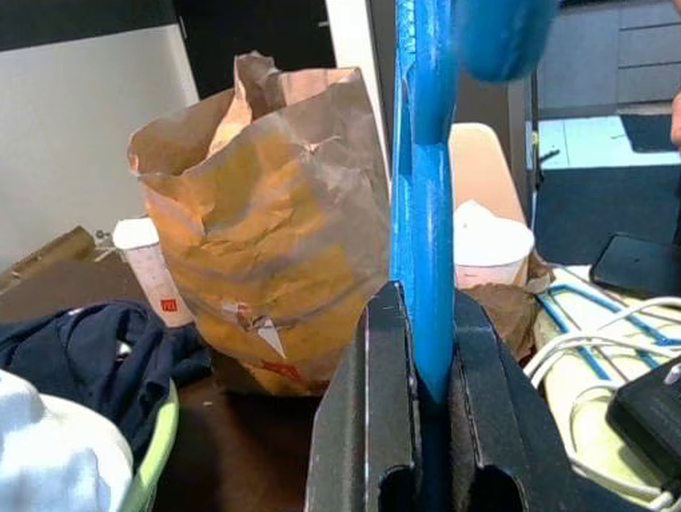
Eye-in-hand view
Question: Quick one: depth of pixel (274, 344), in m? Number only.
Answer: 0.420

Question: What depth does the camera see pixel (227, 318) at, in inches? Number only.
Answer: 16.6

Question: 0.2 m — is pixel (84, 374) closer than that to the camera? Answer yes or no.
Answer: No.

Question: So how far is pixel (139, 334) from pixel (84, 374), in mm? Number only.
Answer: 46

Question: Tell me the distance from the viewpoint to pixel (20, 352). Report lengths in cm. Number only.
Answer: 42.7

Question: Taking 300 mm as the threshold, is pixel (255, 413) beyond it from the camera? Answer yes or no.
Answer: Yes.

